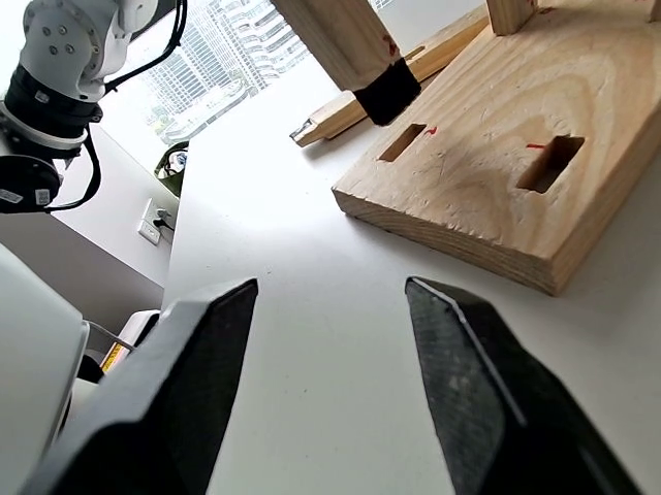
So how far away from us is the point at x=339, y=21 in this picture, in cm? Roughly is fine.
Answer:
15 cm
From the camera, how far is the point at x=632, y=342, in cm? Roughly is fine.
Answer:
11 cm
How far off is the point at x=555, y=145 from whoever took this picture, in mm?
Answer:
147 mm
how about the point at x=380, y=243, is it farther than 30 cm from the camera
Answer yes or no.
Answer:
no
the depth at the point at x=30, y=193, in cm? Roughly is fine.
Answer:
30 cm
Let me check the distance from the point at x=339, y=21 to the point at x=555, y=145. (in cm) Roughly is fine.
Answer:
12 cm
